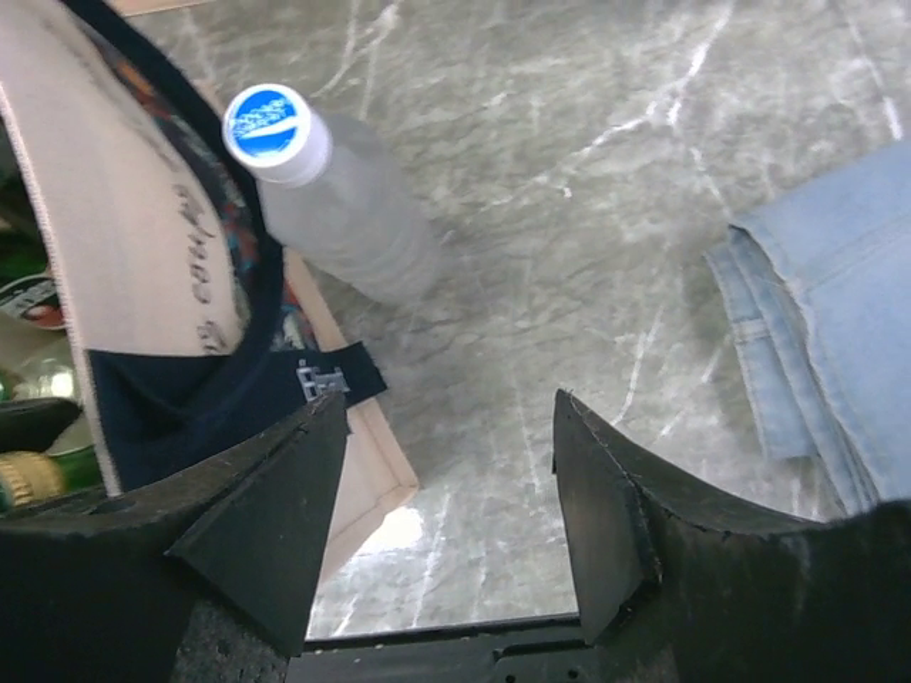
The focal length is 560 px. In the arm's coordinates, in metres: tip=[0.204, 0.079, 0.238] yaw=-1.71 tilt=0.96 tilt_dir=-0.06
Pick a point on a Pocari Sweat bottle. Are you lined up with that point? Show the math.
Pocari Sweat bottle: at (278, 125)
Going straight down, the gripper lands at: (499, 393)
Offset right in the image ≈ -0.062 m
Offset up in the image ≈ 0.092 m
Image right, in the arm's axes = (cos(yaw), sin(yaw)) = (cos(-1.71), sin(-1.71)) = (-0.139, -0.990)
Image up, in the arm's axes = (-sin(yaw), cos(yaw)) = (0.990, -0.139)
Move = offset right · image right + offset up · image up = -0.062 · (-0.139, -0.990) + 0.092 · (0.990, -0.139) = (0.100, 0.049) m
Target = tip + move = (0.204, 0.079) + (0.100, 0.049) = (0.304, 0.128) m
Distance to move = √(0.100² + 0.049²) = 0.111 m
Lined up (within 0.02 m)? 0.111 ≥ 0.02, so no
